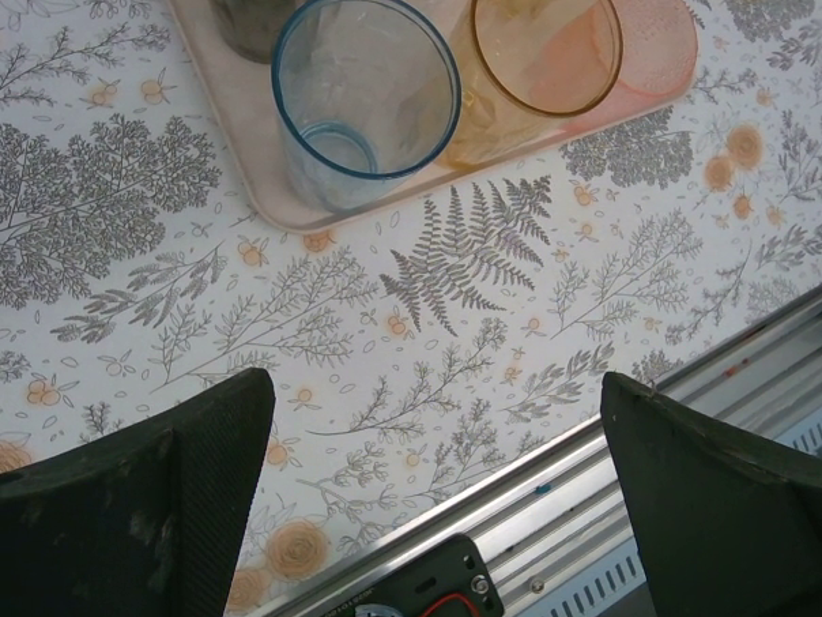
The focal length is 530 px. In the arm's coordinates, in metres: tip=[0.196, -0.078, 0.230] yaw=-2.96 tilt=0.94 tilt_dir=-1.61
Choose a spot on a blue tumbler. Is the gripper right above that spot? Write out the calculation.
Blue tumbler: pixel (361, 101)
Spot straight below the gripper: (341, 354)
Gap right in the image ≈ 0.004 m
Gap up in the image ≈ 0.153 m
Image right, in the arm's axes = (cos(yaw), sin(yaw)) = (cos(-2.96), sin(-2.96)) = (-0.984, -0.181)
Image up, in the arm's axes = (-sin(yaw), cos(yaw)) = (0.181, -0.984)
Move = gap right × image right + gap up × image up = 0.004 × (-0.984, -0.181) + 0.153 × (0.181, -0.984) = (0.024, -0.151) m
New position = tip + move = (0.196, -0.078) + (0.024, -0.151) = (0.220, -0.229) m
Length of the move = √(0.024² + (-0.151)²) = 0.153 m
Lined up (within 0.02 m)? 0.153 ≥ 0.02, so no
